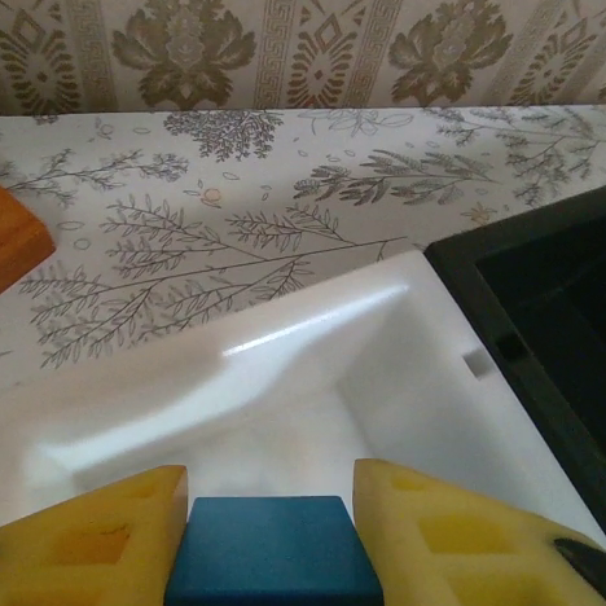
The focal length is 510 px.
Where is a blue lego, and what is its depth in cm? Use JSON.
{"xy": [254, 554], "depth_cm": 8.0}
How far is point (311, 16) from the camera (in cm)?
24.1
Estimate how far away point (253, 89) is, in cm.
27.3
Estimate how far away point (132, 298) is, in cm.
20.7
